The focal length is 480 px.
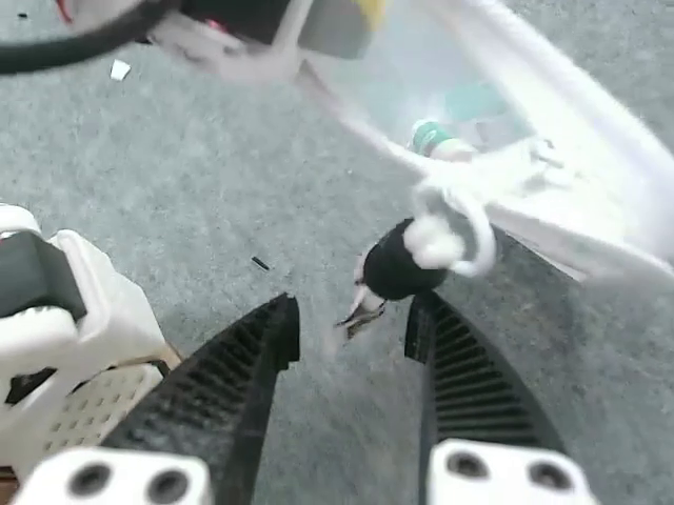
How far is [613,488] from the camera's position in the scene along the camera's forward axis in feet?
0.814

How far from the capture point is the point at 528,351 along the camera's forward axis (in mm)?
276

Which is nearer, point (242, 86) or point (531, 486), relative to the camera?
point (531, 486)

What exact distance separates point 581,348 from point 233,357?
0.237m

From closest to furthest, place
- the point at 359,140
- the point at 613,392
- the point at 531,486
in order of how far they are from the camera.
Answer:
1. the point at 531,486
2. the point at 613,392
3. the point at 359,140

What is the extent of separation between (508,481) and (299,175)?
0.905 feet

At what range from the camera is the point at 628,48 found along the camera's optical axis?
35.1 centimetres

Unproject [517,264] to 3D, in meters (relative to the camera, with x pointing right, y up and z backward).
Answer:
(0.115, -0.011, -0.296)

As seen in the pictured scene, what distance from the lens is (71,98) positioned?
363mm

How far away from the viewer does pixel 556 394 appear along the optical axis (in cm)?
26.7

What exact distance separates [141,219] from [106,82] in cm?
12.4

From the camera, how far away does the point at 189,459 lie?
3.15 inches

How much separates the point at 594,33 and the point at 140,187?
1.149 ft

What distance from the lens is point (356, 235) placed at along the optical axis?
30.9 centimetres

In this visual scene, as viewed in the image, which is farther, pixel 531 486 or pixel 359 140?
pixel 359 140

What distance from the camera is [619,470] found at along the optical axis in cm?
25.1

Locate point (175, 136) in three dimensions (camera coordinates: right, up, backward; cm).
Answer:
(-11.2, 8.0, -34.5)

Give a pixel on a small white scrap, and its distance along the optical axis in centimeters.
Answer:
(119,71), 36.9 centimeters
